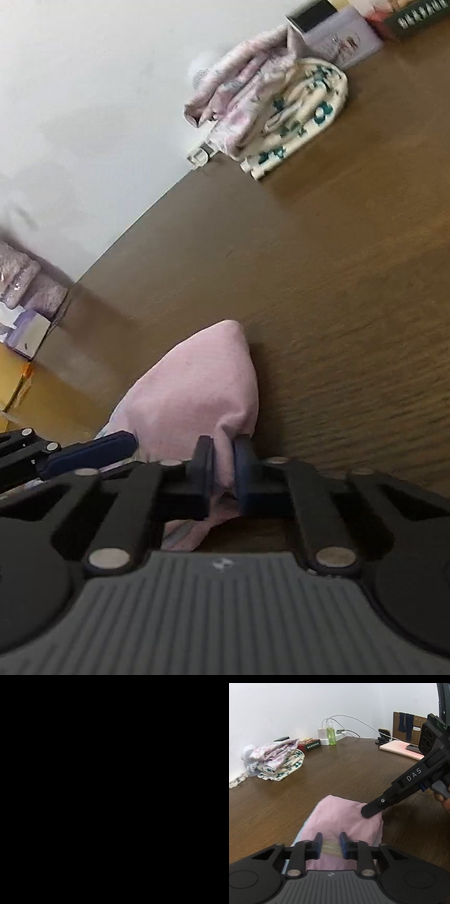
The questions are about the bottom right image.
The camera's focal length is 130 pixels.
Find the distance between the phone seen at (x=413, y=749) and the camera.
Looks like 42.6 cm.

How much farther from the viewer is the green bottle seen at (x=331, y=735) than the folded pink garment seen at (x=340, y=819)?
The gap is 40.6 cm.

Out of the brown wooden table seen at (x=349, y=771) and the spot at pixel (x=247, y=816), which is closer in?
The closer one is the spot at pixel (x=247, y=816).

Are the camera and the spot at pixel (x=327, y=739) separated by more than 80 cm?
no

Between the spot at pixel (x=400, y=821) and the spot at pixel (x=241, y=793), how much farther out is the latter?
Roughly 15.4 cm farther from the camera.

is the spot at pixel (x=422, y=806) more distant from the lens than the spot at pixel (x=379, y=711)
no

